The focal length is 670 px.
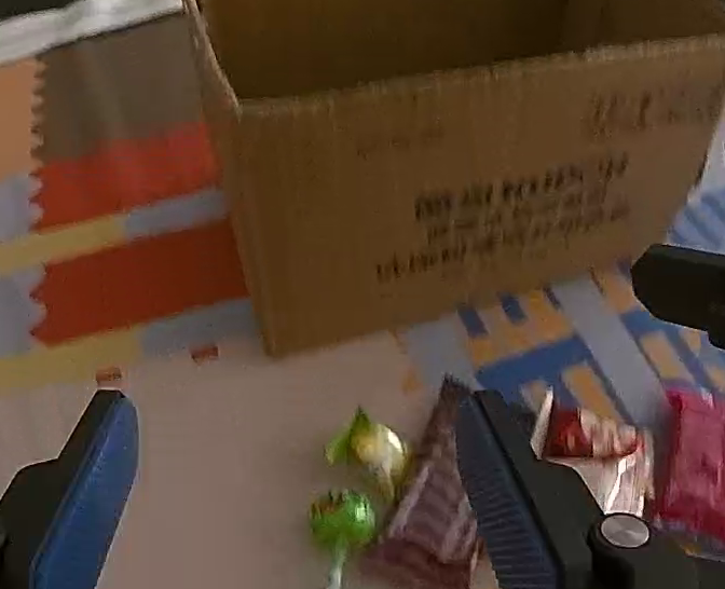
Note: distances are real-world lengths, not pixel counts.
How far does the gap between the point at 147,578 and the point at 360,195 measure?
179 mm

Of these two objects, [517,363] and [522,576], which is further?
[517,363]

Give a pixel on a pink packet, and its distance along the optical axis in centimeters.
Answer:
(702,466), 26.2 centimeters

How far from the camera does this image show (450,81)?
0.689 ft

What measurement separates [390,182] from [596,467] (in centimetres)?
14.1

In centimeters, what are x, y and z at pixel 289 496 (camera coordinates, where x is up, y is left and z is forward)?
(-8.8, 3.0, 27.7)

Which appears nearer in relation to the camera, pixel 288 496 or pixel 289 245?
pixel 289 245

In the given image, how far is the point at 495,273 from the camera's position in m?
0.316

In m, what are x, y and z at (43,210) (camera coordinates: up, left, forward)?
(0.050, 0.200, 0.381)

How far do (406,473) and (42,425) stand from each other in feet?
0.569

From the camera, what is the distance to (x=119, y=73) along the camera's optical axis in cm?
47.8

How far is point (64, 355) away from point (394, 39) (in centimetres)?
25.0

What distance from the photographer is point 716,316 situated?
0.122 metres

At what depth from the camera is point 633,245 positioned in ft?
1.115

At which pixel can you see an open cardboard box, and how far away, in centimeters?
(464, 105), 21.9 centimeters

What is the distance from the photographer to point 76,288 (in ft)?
1.130

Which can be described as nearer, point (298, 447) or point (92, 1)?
point (298, 447)

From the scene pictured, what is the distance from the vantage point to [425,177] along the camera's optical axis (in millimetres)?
243

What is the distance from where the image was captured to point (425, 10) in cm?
34.5

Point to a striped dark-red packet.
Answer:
(427, 521)

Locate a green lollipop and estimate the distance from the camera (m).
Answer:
(340, 521), 0.249 m
